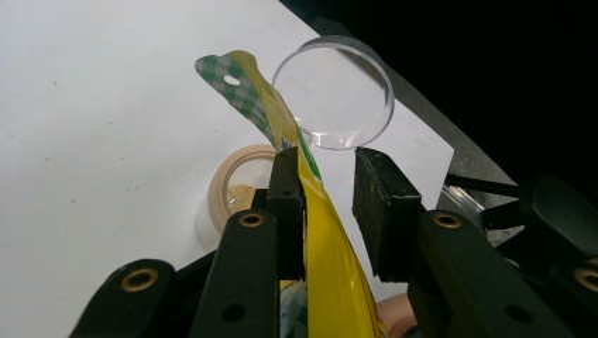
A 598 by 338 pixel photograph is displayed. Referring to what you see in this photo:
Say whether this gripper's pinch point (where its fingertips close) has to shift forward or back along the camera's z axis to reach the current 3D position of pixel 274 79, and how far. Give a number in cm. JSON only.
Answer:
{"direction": "forward", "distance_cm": 8.2}

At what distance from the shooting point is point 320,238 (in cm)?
8.3

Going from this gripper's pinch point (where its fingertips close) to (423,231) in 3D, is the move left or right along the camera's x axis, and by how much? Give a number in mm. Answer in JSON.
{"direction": "right", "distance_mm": 19}

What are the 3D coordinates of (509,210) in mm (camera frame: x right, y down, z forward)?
(916, 182, 1305)

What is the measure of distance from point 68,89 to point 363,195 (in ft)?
0.985

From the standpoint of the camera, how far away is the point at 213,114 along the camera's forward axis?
32.4 centimetres

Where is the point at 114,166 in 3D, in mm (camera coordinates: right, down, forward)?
(-160, -1, 267)

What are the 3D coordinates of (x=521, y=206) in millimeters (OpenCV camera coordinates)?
(257, 44, 348)

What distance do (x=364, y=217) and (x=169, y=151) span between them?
24.3 cm

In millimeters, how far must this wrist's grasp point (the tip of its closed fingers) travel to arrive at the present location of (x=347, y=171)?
259

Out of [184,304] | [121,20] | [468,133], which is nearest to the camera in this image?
[184,304]

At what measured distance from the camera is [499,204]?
149.4 centimetres

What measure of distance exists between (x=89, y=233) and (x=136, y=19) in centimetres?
23.3

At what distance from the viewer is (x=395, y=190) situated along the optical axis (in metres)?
0.080

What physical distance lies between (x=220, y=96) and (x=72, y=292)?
220 millimetres

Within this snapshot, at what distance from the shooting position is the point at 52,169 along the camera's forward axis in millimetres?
247

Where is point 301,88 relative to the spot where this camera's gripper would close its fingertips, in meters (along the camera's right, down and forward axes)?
(-0.008, -0.060, 0.091)

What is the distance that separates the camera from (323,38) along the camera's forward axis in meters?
0.175

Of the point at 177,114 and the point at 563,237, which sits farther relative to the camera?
the point at 563,237

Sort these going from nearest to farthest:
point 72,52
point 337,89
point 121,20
1. point 337,89
2. point 72,52
3. point 121,20

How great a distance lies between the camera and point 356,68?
178 mm

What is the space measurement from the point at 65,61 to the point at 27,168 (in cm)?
10.9

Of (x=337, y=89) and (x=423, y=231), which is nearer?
(x=423, y=231)

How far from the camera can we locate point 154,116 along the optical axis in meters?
0.298

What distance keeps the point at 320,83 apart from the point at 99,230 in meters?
0.209

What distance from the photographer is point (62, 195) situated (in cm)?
24.3

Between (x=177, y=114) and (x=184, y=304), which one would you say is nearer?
(x=184, y=304)
